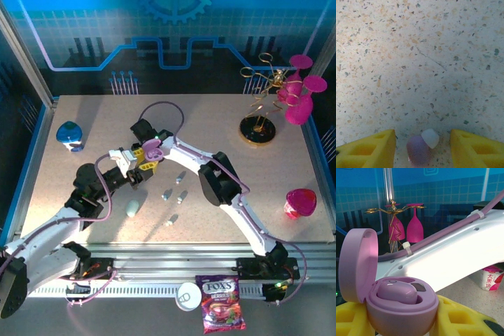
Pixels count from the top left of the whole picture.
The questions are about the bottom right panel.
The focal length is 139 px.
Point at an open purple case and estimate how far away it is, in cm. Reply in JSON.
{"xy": [357, 264], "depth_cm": 5.7}
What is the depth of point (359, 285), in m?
0.07
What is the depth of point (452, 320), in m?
0.07
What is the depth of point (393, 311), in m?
0.06
